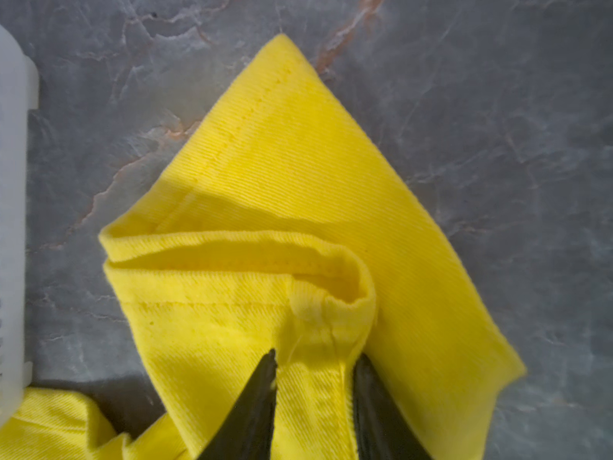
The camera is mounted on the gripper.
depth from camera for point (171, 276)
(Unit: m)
about 0.092 m
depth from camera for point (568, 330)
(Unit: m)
about 0.080 m
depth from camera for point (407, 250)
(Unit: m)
about 0.083 m
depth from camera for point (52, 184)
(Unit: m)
about 0.124 m
